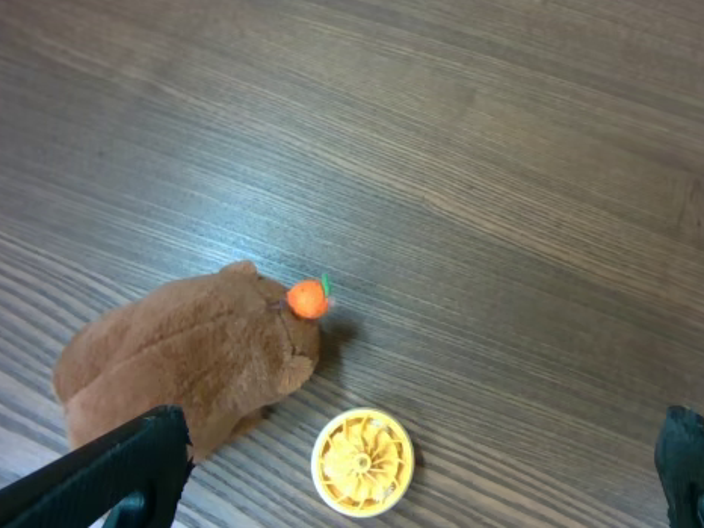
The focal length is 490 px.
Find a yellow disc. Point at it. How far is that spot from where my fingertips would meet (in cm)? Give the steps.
Where the fingertips would meet: pixel (420, 430), depth ≈ 9.5 cm
Yellow disc: pixel (361, 460), depth ≈ 24.3 cm
Forward = object depth - fingertip depth = 24.3 - 9.5 = 14.8 cm
Right of the fingertips ≈ -3.1 cm
Down from the fingertips ≈ 6.7 cm
Straight-line distance = sqrt(forward^2 + right^2 + down^2) = sqrt(14.8^2 + (-3.1)^2 + 6.7^2) = 16.5 cm
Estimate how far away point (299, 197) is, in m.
0.314
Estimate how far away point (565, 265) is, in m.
0.311
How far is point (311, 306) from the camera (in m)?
0.245
